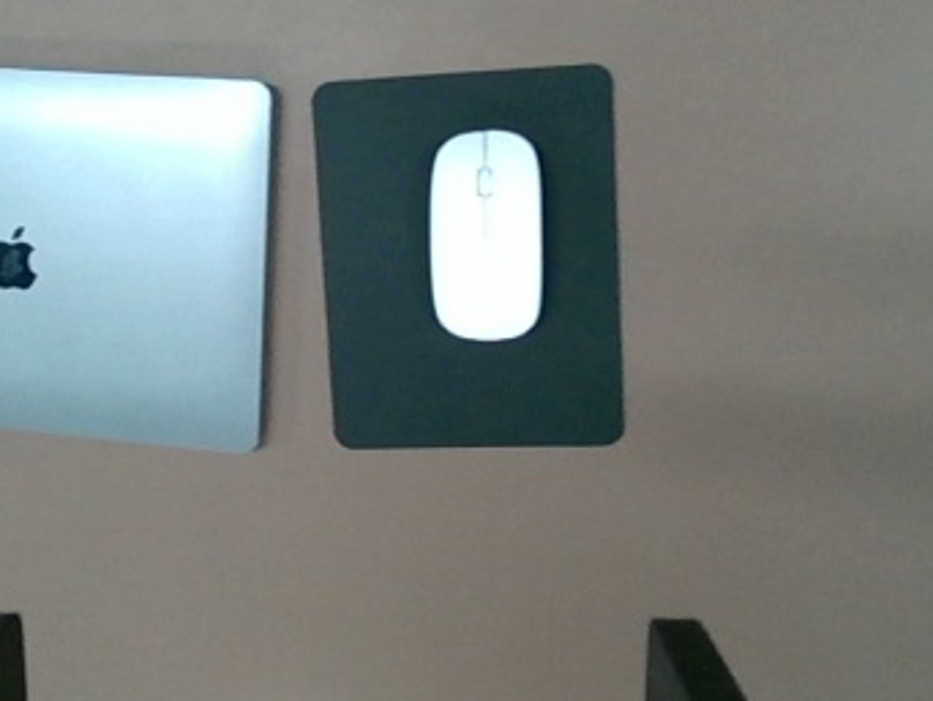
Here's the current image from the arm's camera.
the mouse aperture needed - 6.0cm.
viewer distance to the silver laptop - 61.4cm.
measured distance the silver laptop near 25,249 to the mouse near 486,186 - 27.0cm.
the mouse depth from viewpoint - 56.5cm.
